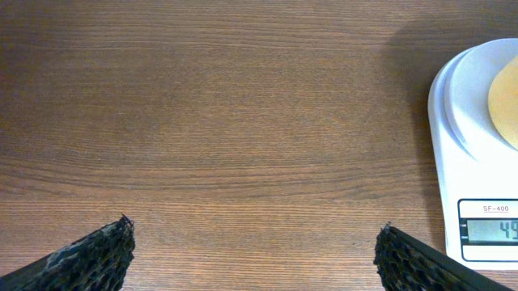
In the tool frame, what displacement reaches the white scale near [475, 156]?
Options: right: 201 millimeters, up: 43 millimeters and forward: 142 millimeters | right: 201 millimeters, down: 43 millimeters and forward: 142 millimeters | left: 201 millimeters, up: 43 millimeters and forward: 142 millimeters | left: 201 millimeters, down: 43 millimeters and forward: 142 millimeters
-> right: 201 millimeters, down: 43 millimeters and forward: 142 millimeters
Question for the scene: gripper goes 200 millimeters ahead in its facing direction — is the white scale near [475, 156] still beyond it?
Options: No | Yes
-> No
